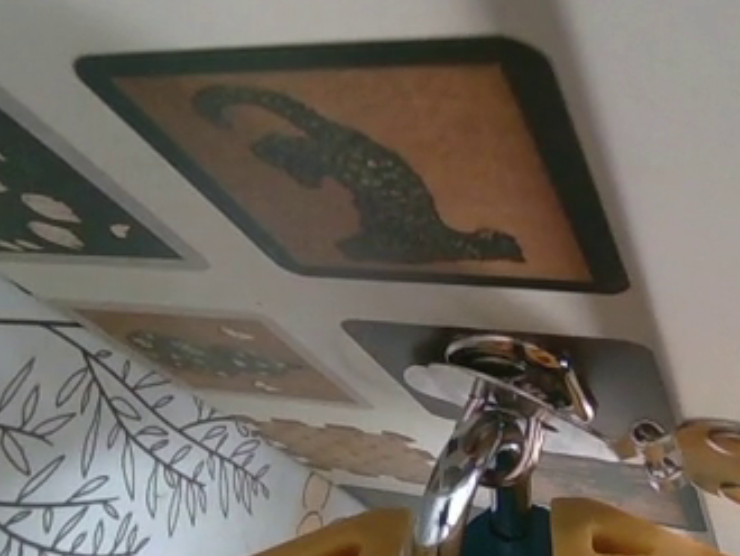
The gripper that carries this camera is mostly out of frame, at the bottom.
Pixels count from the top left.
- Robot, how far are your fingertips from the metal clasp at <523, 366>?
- My estimate: 2.8 cm.
